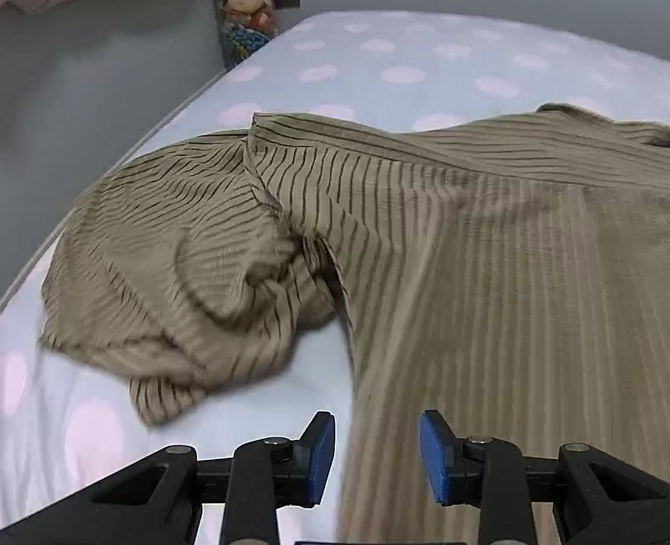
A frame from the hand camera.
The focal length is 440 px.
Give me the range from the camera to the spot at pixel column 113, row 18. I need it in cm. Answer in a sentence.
The range from the camera to the spot at pixel column 113, row 18 is 113.0 cm.
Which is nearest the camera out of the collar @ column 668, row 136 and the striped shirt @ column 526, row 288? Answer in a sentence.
Weighing the collar @ column 668, row 136 against the striped shirt @ column 526, row 288 for camera distance, the nearer is the striped shirt.
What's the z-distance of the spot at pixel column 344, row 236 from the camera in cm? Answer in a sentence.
The scene depth at the spot at pixel column 344, row 236 is 34.7 cm.
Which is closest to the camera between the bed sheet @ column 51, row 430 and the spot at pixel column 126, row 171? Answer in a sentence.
When the bed sheet @ column 51, row 430 and the spot at pixel column 126, row 171 are compared by distance to the camera, the closer is the bed sheet @ column 51, row 430.
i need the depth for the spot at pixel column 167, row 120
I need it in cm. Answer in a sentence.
The distance between the lens and the spot at pixel column 167, row 120 is 151.8 cm.
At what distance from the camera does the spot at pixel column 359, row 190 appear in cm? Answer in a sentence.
The z-distance from the camera to the spot at pixel column 359, row 190 is 39.3 cm.
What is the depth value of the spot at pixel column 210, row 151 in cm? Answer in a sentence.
Seen from the camera, the spot at pixel column 210, row 151 lies at a depth of 50.6 cm.
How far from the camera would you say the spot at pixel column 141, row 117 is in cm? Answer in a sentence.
The distance between the lens and the spot at pixel column 141, row 117 is 140.7 cm.
